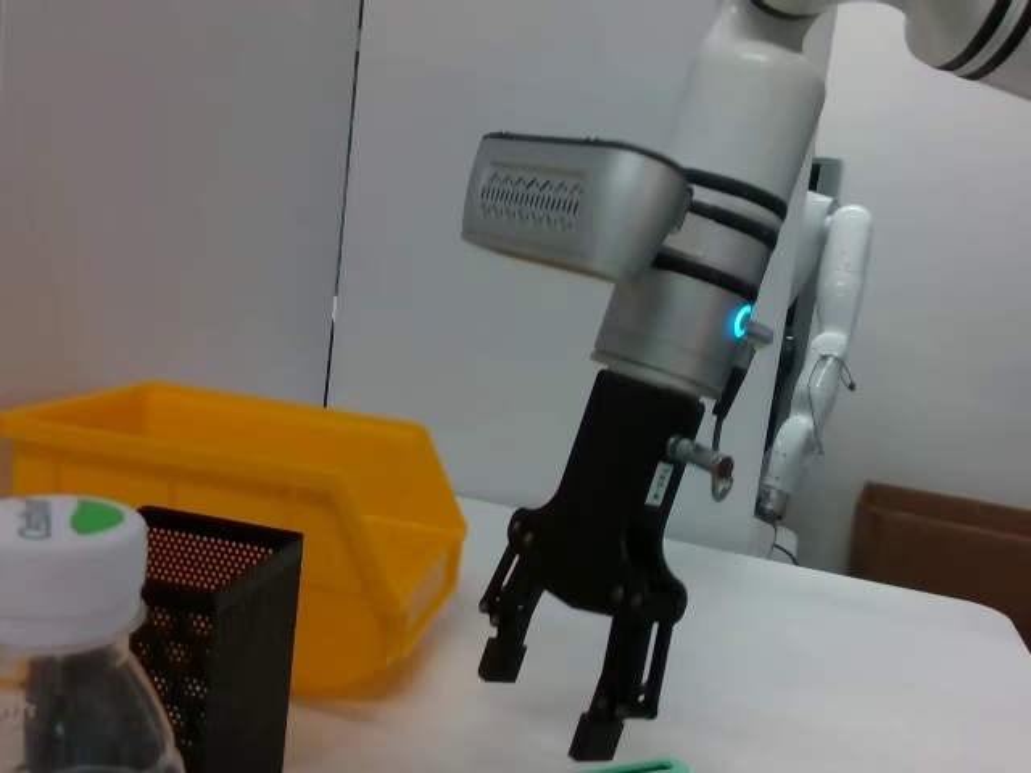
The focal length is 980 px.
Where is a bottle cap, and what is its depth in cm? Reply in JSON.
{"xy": [73, 551], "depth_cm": 16.3}
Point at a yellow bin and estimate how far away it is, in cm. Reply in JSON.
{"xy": [274, 466], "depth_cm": 45.5}
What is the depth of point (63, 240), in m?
0.56
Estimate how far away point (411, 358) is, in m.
0.89
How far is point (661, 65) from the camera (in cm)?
80.5
